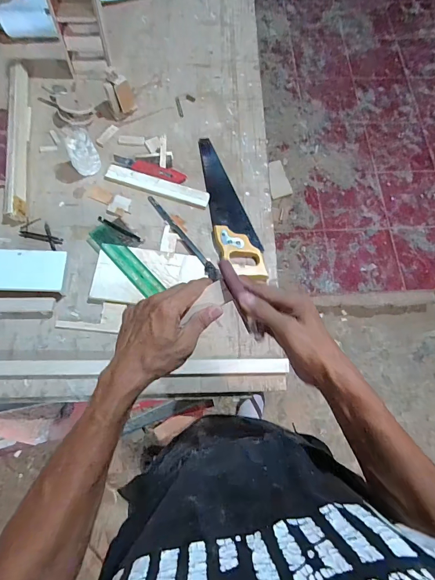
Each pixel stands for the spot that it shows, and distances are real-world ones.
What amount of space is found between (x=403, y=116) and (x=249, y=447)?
6.674 ft

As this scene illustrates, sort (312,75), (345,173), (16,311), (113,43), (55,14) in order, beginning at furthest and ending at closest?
(312,75), (345,173), (113,43), (55,14), (16,311)

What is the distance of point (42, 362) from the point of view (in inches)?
27.46

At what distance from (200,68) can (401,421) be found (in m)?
1.478

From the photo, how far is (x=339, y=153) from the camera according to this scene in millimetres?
1696

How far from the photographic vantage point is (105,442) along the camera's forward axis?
0.333 meters

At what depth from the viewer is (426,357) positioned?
145.7cm

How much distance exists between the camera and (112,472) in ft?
4.215

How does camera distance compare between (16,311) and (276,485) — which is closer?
(276,485)

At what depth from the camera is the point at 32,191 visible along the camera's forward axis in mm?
811

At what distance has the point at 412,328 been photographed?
4.882ft

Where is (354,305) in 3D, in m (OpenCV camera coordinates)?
(0.589, 0.069, 1.454)

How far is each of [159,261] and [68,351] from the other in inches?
10.75

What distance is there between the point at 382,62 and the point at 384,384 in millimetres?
1832

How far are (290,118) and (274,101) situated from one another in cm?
15.1

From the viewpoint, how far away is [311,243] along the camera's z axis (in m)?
1.486

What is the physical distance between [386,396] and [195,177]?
1.162 m

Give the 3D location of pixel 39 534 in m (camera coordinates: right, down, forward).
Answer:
(-0.156, 0.214, 0.295)

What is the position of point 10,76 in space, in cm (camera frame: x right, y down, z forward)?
(-56.0, -57.9, 91.4)

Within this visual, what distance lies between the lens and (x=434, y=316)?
4.868ft

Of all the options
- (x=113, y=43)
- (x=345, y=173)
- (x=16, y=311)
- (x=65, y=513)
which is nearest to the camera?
(x=65, y=513)

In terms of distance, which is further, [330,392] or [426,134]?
[426,134]

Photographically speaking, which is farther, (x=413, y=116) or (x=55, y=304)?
(x=413, y=116)
